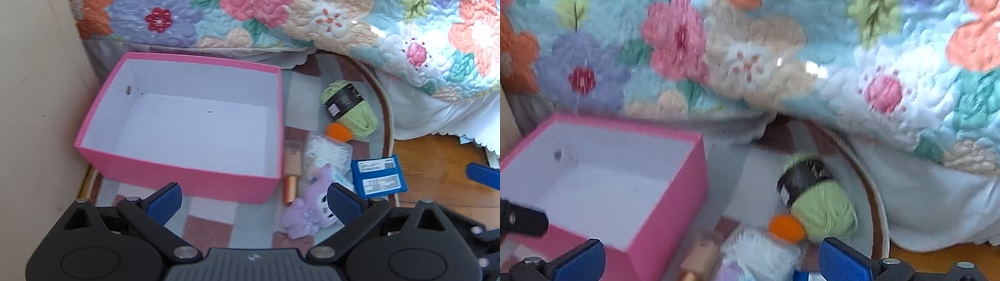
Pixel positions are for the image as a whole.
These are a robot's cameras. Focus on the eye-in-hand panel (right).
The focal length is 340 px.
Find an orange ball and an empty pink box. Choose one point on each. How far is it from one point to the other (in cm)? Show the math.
Orange ball: pixel (788, 227), depth ≈ 40.3 cm
Empty pink box: pixel (670, 227), depth ≈ 39.7 cm
Gap across the image ≈ 14.2 cm
Depth gap = 40.3 - 39.7 = 0.6 cm
Straight-line distance = √(gap across the image² + depth gap²) = √(14.2² + 0.6²) = 14.2 cm
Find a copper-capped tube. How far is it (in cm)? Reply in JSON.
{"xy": [694, 271], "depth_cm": 37.4}
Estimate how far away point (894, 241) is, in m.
0.399
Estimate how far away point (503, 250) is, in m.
0.442
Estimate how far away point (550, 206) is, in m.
0.504
